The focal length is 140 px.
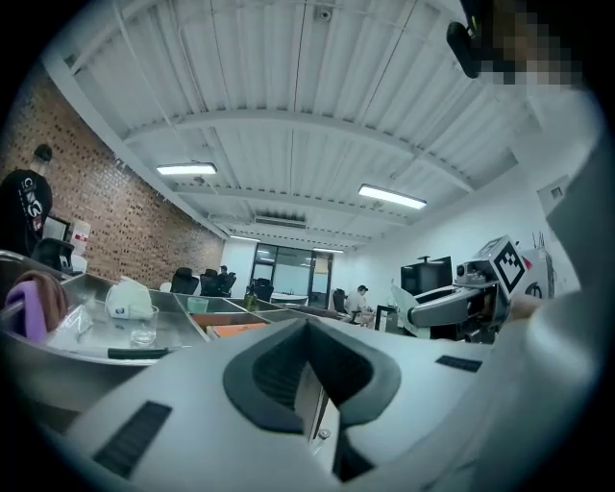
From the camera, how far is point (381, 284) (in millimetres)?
4474

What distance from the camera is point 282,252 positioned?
5208mm

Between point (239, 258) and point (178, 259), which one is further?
point (239, 258)

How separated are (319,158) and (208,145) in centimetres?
207.6

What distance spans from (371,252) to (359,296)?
2357 millimetres

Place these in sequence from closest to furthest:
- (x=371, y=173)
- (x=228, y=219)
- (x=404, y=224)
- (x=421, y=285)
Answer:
1. (x=371, y=173)
2. (x=421, y=285)
3. (x=404, y=224)
4. (x=228, y=219)

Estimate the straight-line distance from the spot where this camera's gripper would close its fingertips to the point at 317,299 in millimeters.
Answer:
5228

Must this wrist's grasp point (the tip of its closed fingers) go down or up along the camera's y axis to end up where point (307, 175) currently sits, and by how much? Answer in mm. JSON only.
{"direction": "up", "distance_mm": 1502}

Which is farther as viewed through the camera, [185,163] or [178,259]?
[178,259]

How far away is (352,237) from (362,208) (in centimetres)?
186.0

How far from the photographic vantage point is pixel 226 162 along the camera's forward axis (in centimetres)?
249.0

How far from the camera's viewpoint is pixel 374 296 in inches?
182.37

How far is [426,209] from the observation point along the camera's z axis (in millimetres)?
3186

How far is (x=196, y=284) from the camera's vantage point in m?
2.12

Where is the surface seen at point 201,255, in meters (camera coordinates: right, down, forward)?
(-4.485, 0.407, 5.219)

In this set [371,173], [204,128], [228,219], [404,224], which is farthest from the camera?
[228,219]

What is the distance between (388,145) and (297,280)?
458.9 centimetres

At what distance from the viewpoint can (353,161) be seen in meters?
2.31

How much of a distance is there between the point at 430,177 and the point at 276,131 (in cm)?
292.5

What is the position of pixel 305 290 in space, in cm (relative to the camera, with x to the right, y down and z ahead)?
(-13.2, 161.7, 500.5)

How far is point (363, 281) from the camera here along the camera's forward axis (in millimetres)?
5344

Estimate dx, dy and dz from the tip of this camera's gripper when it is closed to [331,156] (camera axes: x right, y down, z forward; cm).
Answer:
(37.7, -160.2, 214.5)

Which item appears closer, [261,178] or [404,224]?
[261,178]

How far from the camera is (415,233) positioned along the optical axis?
3574mm

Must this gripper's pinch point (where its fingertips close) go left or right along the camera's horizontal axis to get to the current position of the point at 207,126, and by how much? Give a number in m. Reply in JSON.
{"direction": "left", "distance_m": 1.434}

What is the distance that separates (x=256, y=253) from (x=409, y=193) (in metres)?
5.11

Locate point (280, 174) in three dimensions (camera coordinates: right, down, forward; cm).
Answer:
(-60.3, -149.7, 282.8)
